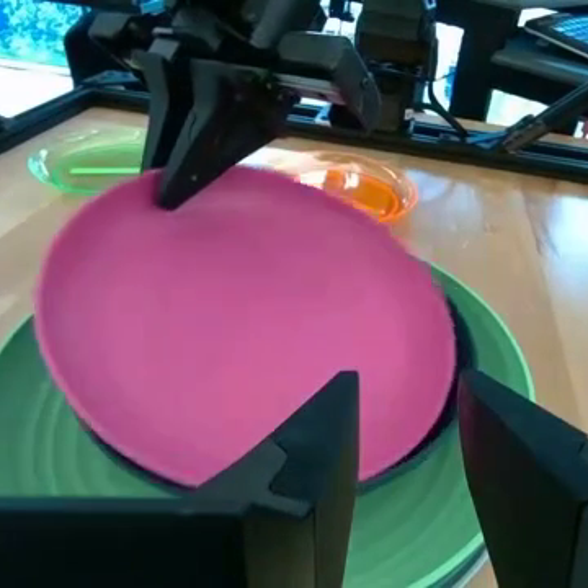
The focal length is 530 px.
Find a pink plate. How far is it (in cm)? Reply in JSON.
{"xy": [231, 296], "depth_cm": 27.5}
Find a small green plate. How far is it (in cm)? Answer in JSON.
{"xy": [35, 456], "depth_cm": 22.7}
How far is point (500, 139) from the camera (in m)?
0.622
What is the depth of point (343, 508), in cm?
7.9
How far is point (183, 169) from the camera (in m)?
0.269
